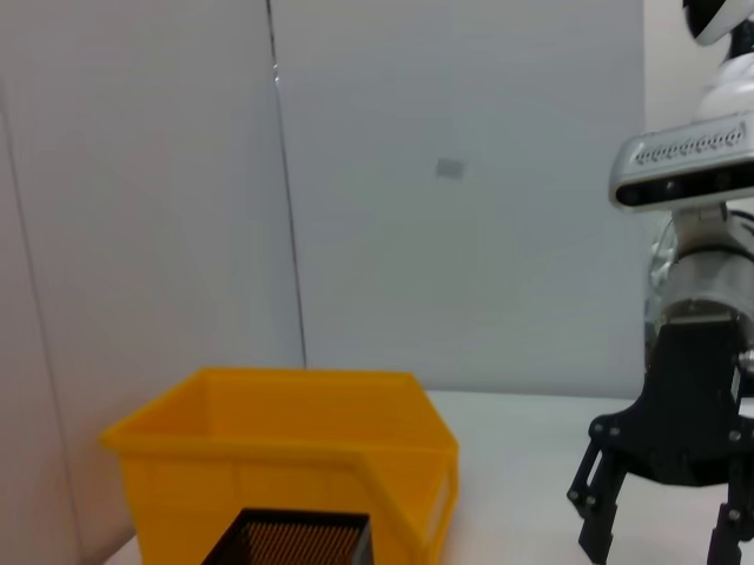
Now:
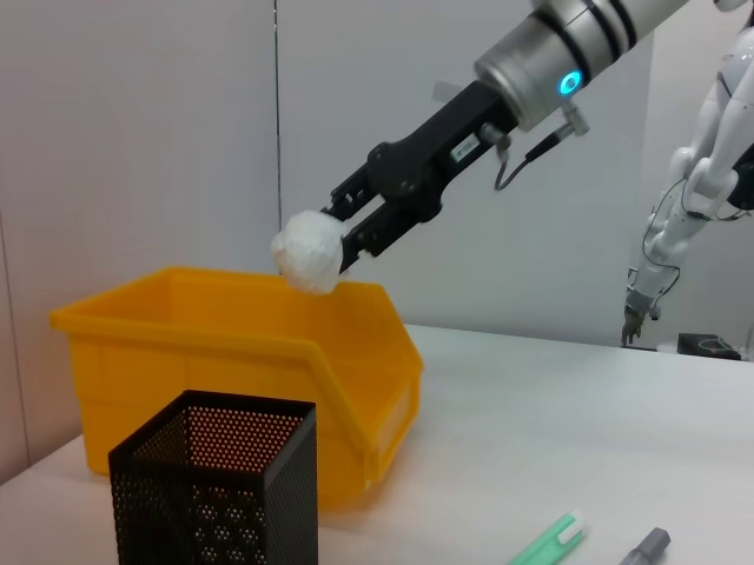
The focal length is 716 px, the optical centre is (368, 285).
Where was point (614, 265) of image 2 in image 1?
[629, 320]
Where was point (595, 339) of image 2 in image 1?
[618, 393]
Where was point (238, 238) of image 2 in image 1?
[262, 323]
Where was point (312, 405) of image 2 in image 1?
[367, 516]
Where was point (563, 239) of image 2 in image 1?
[577, 299]
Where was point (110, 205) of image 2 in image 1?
[144, 314]
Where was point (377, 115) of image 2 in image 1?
[386, 194]
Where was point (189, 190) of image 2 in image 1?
[214, 286]
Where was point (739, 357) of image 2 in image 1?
out of view
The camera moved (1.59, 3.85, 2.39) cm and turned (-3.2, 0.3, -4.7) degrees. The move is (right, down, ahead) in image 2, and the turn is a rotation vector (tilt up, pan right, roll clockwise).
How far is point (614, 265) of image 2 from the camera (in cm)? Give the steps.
In image 1: (629, 320)
Lens distortion: small
With the camera's turn undone = (629, 320) rotated by (3.2, -0.3, 4.7) degrees = (622, 301)
Parallax in y = 301 - 265 = 36 px
Pixels from centre = 301 - 285 = 16 px
Depth = (focal length * move down - pixels from centre * move ahead) / parallax = (716 * 3.85 - 16 * 2.39) / 36 = (2756.6 - 38.24) / 36 = 2718.36 / 36 = 75.5 cm
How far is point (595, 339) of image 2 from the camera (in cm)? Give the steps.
In image 1: (618, 393)
Lens distortion: small
With the camera's turn undone = (618, 393) rotated by (3.2, -0.3, 4.7) degrees = (604, 372)
Parallax in y = 372 - 339 = 33 px
Pixels from centre = 372 - 285 = 87 px
Depth = (focal length * move down - pixels from centre * move ahead) / parallax = (716 * 3.85 - 87 * 2.39) / 33 = (2756.6 - 207.93) / 33 = 2548.67 / 33 = 77.2 cm
